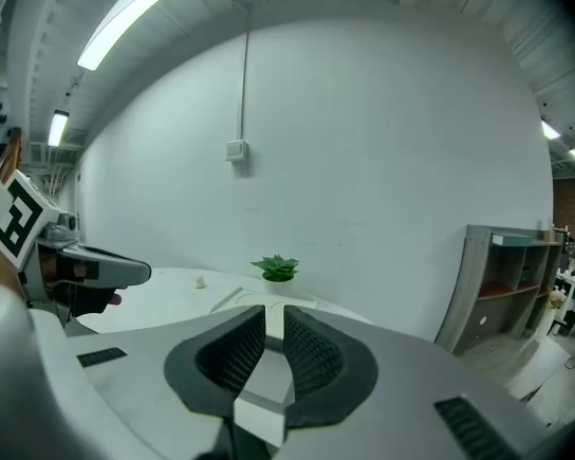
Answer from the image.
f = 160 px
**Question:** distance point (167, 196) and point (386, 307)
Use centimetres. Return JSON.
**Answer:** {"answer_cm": 127.8}

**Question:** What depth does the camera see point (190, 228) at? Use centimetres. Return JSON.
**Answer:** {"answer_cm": 78.1}

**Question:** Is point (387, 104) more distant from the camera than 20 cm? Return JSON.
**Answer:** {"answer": true}

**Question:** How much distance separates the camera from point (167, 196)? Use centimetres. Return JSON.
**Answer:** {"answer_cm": 80.5}

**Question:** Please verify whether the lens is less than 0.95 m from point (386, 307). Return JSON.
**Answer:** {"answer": true}

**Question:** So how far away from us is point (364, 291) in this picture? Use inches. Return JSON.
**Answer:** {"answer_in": 23.9}

